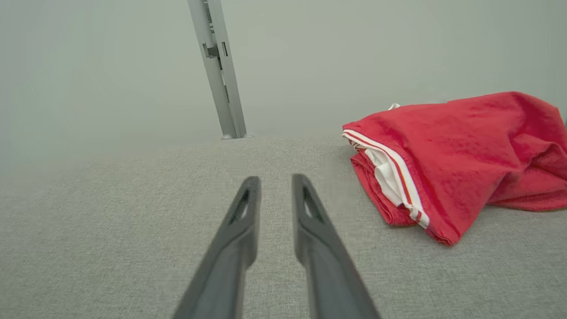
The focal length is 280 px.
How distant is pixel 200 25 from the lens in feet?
2.311

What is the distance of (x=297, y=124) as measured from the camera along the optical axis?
819 millimetres

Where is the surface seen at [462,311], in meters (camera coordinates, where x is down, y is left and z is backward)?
(0.111, -0.130, -0.208)

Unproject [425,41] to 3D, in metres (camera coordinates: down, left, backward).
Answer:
(-0.286, -0.344, -0.701)

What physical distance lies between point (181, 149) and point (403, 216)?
0.374 meters

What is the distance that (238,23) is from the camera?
686 mm

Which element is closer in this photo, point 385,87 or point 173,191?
point 173,191

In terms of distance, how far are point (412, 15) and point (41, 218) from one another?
82.1 centimetres

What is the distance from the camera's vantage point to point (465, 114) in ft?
1.022

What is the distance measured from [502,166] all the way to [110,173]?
0.518 metres

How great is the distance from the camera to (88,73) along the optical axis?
76.7 centimetres

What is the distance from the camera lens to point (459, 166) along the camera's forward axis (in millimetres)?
276

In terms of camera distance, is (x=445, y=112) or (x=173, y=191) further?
(x=173, y=191)

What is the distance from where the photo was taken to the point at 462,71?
2.413 ft

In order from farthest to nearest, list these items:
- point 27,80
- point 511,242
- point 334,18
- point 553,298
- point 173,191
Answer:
point 27,80 → point 334,18 → point 173,191 → point 511,242 → point 553,298

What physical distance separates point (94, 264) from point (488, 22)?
35.55 inches

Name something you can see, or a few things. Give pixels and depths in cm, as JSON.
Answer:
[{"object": "garment", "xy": [464, 151], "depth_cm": 28.8}]

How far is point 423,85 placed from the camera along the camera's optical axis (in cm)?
75.5
